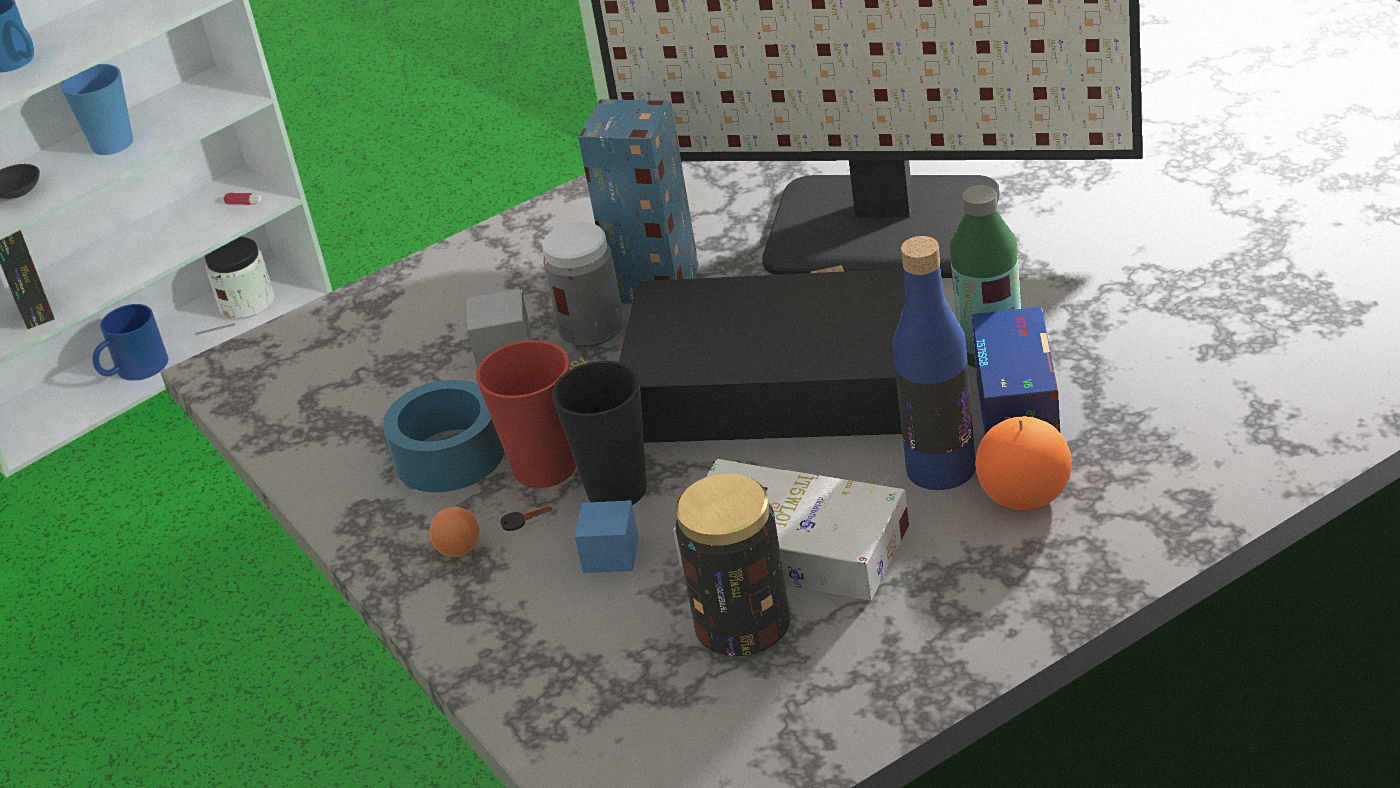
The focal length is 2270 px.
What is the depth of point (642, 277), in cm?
218.9
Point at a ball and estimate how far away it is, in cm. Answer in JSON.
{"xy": [454, 532], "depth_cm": 192.2}
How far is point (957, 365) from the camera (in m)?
1.861
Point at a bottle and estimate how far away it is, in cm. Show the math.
Pixel: (932, 376)
Opposite edges: (895, 366), (966, 359)
Apparent span = sqrt((966 - 895)**2 + (366 - 359)**2) = 71 px
Actual span ~ 5.8 cm
Distance from the camera = focal length * actual span / apparent span = 2270 * 5.8 / 71 = 185.4 cm
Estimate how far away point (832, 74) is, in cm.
215.3
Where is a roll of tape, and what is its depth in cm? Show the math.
Pixel: (449, 454)
Opposite edges: (391, 457), (490, 417)
Apparent span = sqrt((490 - 391)**2 + (457 - 417)**2) = 107 px
Actual span ~ 9.5 cm
Distance from the camera = focal length * actual span / apparent span = 2270 * 9.5 / 107 = 201.5 cm
